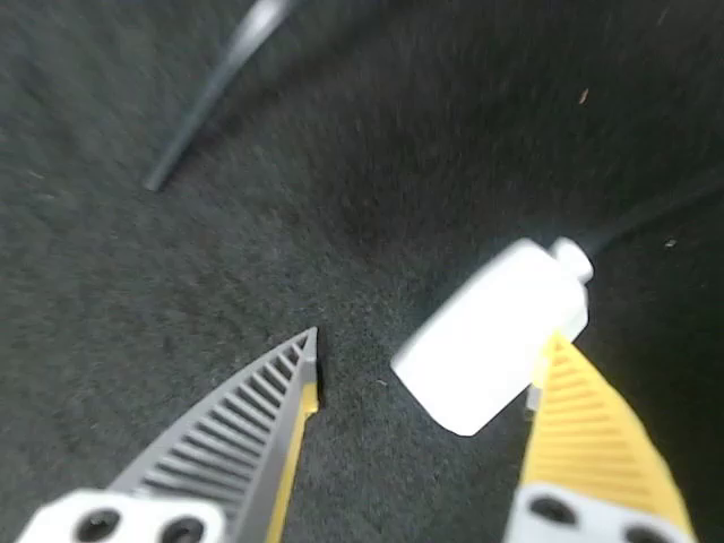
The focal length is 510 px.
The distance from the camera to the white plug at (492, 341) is 12.1cm.
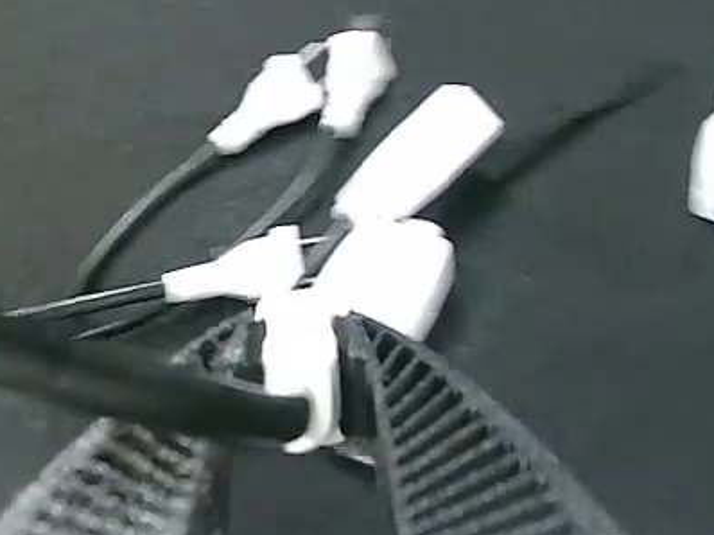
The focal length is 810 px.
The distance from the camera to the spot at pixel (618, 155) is 27.5cm.
